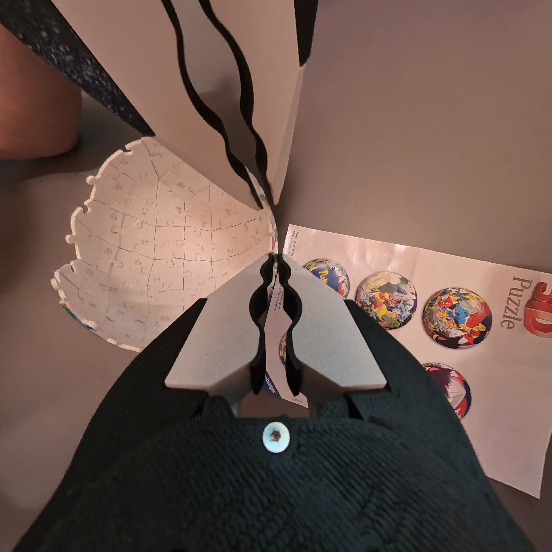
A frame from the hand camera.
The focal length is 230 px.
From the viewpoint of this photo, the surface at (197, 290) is 7.8 inches away.
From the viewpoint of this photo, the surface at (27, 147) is 9.1 inches away.
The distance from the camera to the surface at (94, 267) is 6.0 inches.
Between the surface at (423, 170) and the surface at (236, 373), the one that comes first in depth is the surface at (236, 373).
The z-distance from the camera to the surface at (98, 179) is 5.5 inches.
